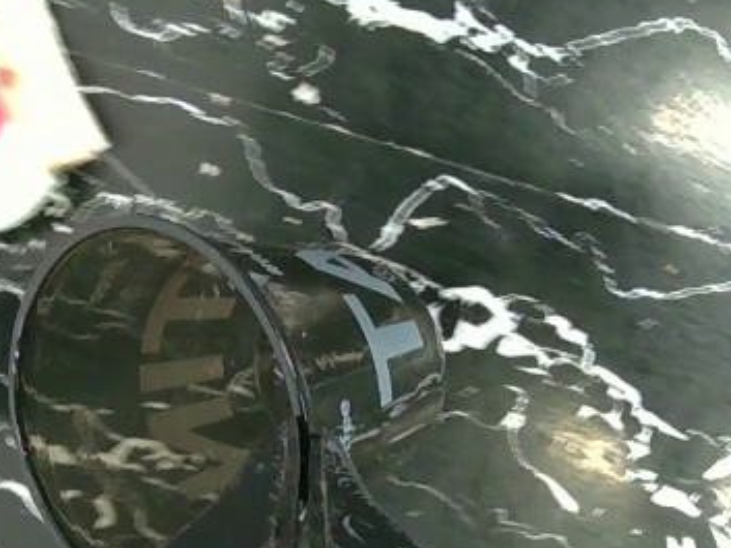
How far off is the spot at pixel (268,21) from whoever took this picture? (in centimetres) around 30.5 centimetres
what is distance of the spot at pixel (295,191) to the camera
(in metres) around 0.309 metres
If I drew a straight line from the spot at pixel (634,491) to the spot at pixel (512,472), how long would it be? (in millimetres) around 42 millimetres
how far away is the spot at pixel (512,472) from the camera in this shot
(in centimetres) around 29.3 centimetres
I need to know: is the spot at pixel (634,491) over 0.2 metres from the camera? yes
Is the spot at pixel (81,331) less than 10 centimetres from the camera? no
